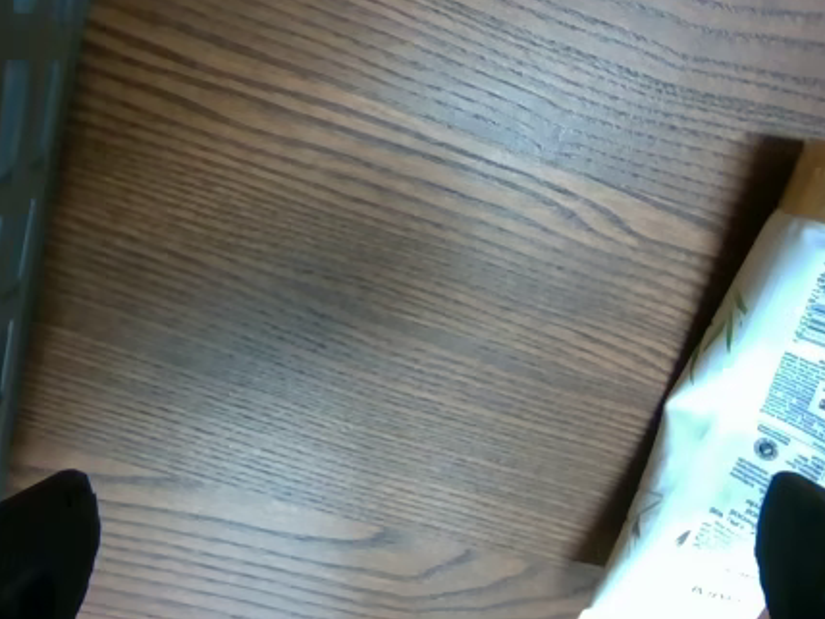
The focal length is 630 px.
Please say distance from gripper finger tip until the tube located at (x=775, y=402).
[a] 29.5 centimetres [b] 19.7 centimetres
[b] 19.7 centimetres
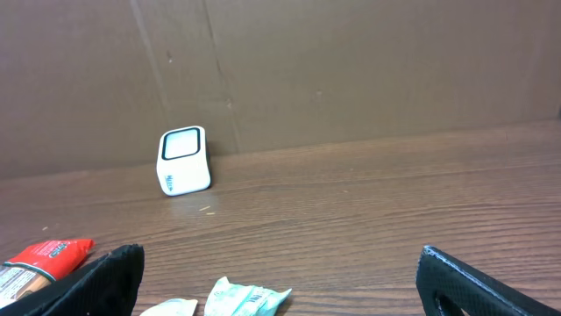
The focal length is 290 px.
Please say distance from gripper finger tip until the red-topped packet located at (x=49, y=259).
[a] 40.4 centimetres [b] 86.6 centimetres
[a] 40.4 centimetres
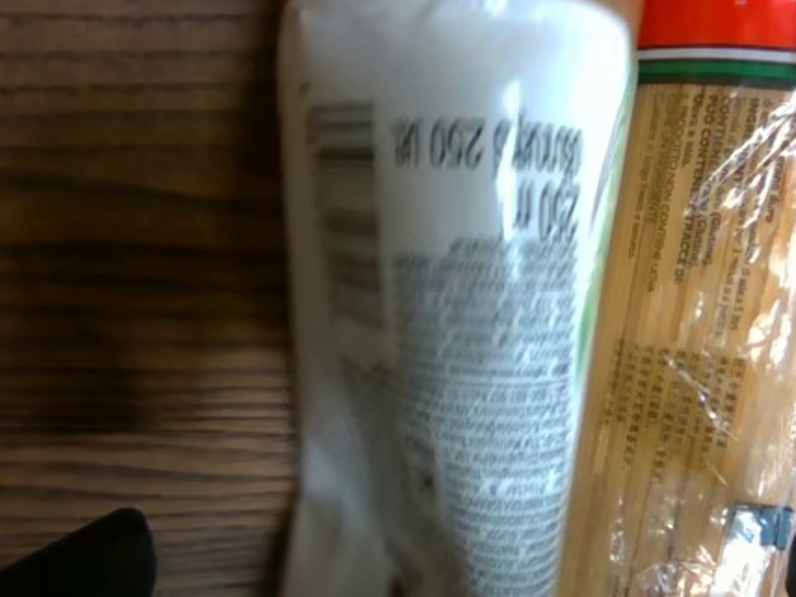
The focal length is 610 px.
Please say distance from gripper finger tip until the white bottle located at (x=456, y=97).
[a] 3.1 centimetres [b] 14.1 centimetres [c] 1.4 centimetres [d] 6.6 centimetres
[d] 6.6 centimetres
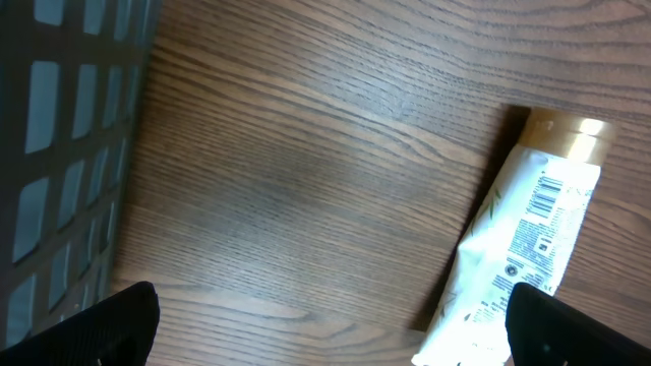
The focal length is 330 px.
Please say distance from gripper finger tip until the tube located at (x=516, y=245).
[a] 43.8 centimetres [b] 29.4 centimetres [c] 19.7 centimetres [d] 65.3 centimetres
[c] 19.7 centimetres
